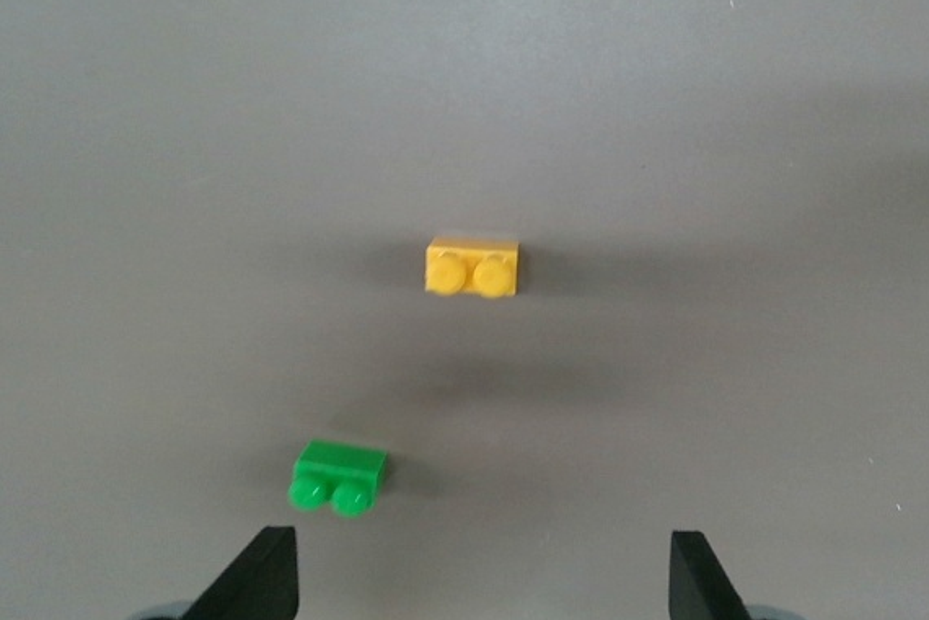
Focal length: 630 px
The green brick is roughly 0.066 meters across.
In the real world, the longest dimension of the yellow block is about 0.063 meters.
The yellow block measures 0.037 meters across.
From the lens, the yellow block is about 0.439 meters away.
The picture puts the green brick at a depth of 0.478 meters.
